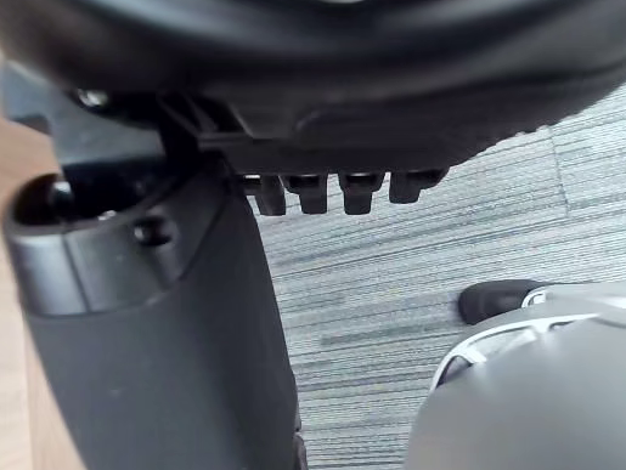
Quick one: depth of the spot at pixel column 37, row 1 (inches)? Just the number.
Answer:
1.6
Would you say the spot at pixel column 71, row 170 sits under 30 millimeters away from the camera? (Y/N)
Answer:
N
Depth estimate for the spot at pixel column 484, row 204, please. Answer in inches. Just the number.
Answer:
20.8
